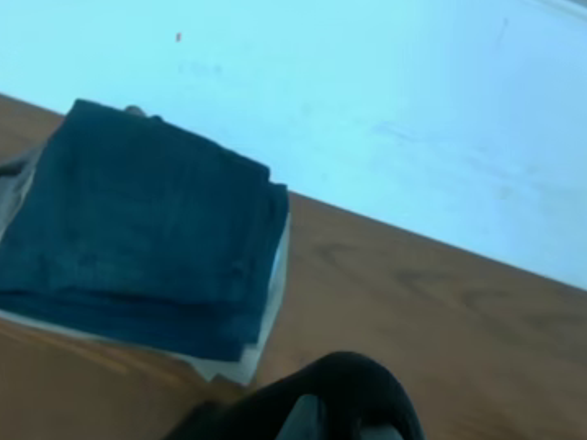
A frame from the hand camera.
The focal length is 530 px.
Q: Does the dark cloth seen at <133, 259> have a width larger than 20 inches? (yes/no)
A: no
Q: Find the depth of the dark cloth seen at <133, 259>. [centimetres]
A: The depth is 49.4 centimetres.
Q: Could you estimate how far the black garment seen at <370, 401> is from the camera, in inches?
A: Around 3.5 inches.
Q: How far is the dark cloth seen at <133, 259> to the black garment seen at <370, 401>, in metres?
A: That's roughly 0.450 metres.
